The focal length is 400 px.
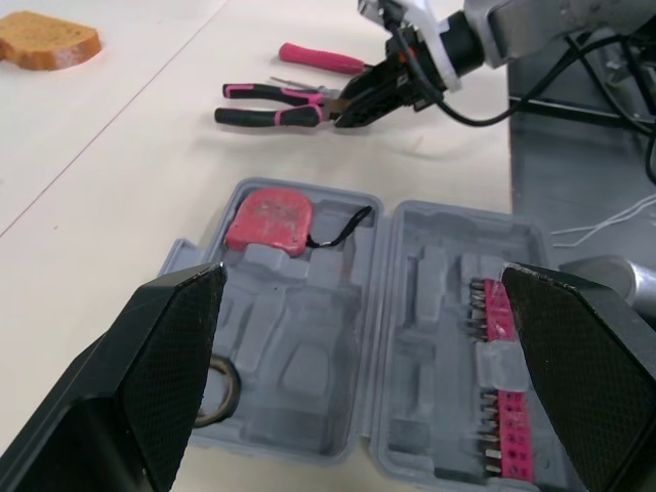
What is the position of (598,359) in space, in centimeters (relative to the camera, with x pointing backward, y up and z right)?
(-6.7, -2.0, 4.6)

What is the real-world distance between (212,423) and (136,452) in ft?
0.574

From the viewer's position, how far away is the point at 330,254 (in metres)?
0.300

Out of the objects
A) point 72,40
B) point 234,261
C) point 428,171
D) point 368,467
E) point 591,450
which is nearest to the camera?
point 591,450

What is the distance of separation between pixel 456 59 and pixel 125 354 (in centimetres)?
33.8

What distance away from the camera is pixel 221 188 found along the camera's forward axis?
0.351 m

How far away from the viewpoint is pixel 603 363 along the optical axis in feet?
0.215

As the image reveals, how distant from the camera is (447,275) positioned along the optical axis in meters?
0.285

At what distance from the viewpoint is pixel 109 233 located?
1.053 ft

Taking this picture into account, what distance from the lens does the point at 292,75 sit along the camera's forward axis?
0.465m

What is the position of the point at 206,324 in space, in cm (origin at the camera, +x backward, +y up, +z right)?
(-8.8, -1.8, -2.7)

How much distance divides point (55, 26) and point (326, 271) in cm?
47.5

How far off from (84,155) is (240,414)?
30.2 cm

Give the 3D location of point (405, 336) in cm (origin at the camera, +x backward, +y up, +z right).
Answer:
(-25.6, -6.0, 5.0)

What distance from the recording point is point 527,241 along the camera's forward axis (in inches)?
12.03

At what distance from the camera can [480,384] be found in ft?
0.769

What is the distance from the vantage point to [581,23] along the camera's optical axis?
0.285 metres

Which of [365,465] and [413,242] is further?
[413,242]

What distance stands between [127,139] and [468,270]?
0.342m

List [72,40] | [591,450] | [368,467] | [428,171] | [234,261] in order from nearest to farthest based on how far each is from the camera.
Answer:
[591,450]
[368,467]
[234,261]
[428,171]
[72,40]

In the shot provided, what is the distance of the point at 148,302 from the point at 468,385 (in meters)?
0.219

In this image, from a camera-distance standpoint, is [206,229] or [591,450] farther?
[206,229]

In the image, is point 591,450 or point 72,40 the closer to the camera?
point 591,450
